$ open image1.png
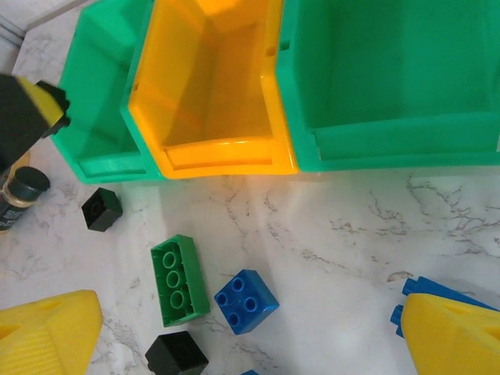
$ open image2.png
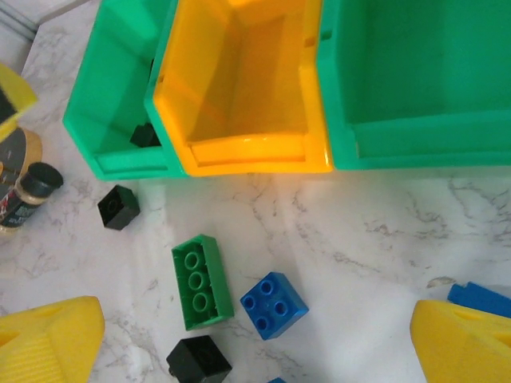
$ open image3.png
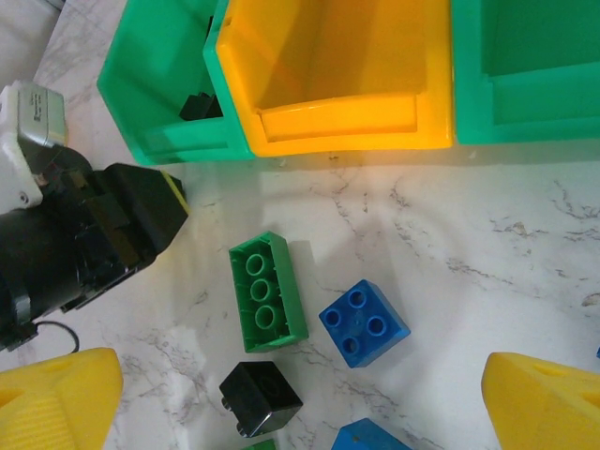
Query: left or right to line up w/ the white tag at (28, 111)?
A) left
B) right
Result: A
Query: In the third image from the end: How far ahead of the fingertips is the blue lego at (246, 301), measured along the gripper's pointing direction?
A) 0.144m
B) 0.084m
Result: B
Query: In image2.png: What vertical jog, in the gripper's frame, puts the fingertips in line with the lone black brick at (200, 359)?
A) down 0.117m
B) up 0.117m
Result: A
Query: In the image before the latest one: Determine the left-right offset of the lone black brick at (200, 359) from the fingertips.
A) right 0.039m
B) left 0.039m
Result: B
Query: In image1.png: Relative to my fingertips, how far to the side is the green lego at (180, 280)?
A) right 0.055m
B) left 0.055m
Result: B
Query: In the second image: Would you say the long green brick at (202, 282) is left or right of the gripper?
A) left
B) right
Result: A
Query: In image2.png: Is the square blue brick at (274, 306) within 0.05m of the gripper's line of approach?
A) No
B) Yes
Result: A
